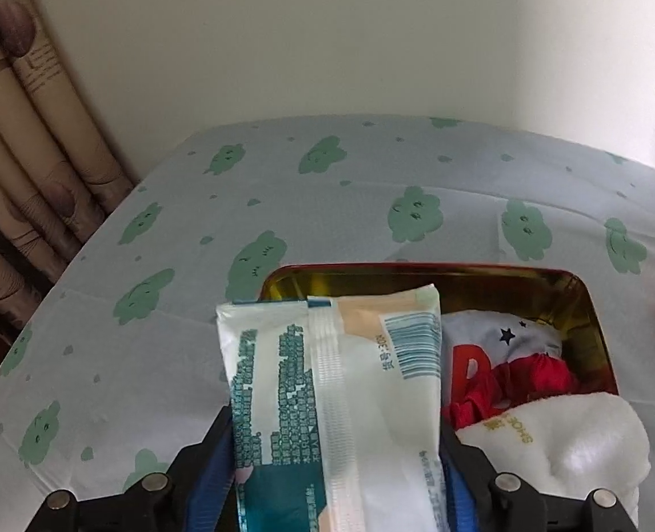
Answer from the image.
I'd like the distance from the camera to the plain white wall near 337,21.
32 centimeters
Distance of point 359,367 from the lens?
11 centimeters
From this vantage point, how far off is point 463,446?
8 centimeters
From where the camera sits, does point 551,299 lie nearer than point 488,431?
No
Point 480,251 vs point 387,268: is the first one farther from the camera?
Yes
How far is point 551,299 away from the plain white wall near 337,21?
35 centimeters
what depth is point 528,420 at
10 centimeters
